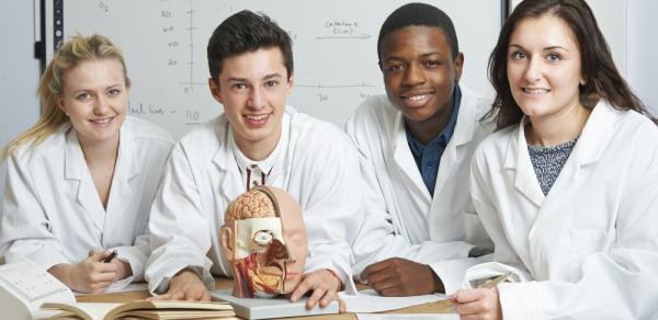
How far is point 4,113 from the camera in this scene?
140 inches

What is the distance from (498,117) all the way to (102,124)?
104 centimetres

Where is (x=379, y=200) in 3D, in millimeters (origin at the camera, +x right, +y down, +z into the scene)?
(138, 108, 2365)

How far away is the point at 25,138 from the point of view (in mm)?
2408

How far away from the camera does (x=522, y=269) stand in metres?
1.95

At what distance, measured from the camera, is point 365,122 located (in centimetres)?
248

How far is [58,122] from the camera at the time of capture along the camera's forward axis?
248 centimetres

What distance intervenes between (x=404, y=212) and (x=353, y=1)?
1.22m

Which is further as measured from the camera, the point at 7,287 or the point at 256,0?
the point at 256,0

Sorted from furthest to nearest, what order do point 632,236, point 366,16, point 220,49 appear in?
point 366,16
point 220,49
point 632,236

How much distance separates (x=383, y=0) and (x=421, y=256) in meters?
1.40

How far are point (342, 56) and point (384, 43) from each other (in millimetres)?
991

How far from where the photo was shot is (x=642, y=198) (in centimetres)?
177

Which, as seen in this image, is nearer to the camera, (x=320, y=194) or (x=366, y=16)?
(x=320, y=194)

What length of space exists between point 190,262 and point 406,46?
792 mm

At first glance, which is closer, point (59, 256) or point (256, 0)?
point (59, 256)

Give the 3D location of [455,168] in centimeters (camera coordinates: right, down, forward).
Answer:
(34, 2, 232)

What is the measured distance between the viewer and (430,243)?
229cm

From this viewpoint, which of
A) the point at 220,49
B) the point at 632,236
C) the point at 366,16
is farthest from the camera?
the point at 366,16

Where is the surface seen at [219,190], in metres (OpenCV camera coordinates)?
(-0.28, 0.08, 2.23)

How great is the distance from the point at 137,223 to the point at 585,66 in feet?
4.18

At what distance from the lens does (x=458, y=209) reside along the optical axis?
2309mm

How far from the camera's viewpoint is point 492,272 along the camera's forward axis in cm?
192
